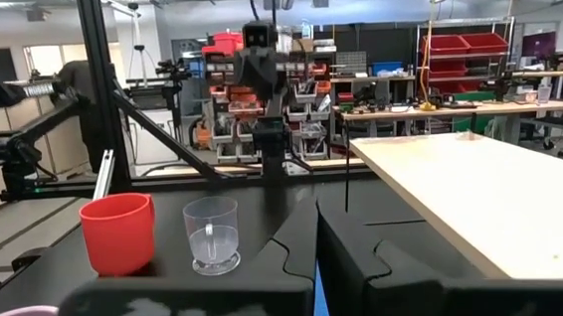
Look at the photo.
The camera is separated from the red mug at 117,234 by 15.9 in.
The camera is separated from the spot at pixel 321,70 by 90.5 in.
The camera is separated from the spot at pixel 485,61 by 151.3 in.
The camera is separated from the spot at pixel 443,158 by 14.9 in.
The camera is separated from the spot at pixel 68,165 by 145.6 in.
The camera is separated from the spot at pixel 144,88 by 136.4 in.
